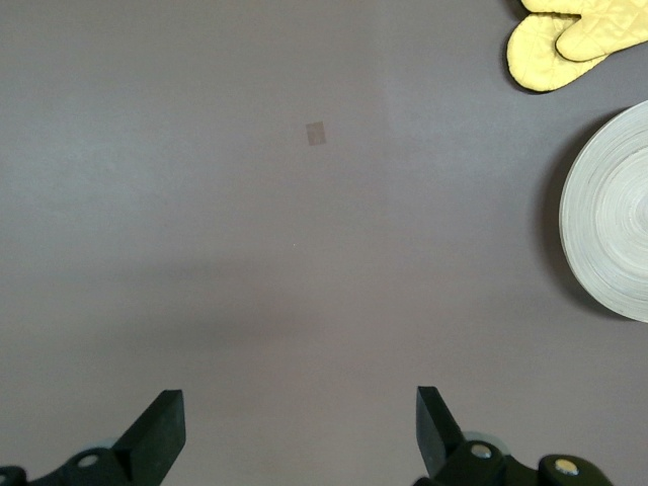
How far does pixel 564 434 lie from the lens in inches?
23.12

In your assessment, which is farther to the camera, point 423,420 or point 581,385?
point 581,385

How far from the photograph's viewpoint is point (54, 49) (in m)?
0.538

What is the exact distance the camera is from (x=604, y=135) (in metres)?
0.496

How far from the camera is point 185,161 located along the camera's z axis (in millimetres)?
552

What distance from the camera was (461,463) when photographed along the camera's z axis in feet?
0.326

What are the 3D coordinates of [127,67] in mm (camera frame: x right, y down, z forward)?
(-277, -249, 538)

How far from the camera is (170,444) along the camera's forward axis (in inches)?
5.41

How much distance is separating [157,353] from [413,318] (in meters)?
0.388

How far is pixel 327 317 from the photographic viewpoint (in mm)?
574

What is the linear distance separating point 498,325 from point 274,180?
38.4 cm

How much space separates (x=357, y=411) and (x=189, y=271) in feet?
1.074

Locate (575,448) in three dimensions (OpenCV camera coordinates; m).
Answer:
(0.377, 0.304, 0.590)

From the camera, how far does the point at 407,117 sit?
533mm

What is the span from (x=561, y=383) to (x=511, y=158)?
0.340m

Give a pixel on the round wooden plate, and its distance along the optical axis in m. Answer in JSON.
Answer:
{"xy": [619, 213], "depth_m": 0.524}

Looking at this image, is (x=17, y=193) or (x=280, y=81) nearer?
(x=280, y=81)
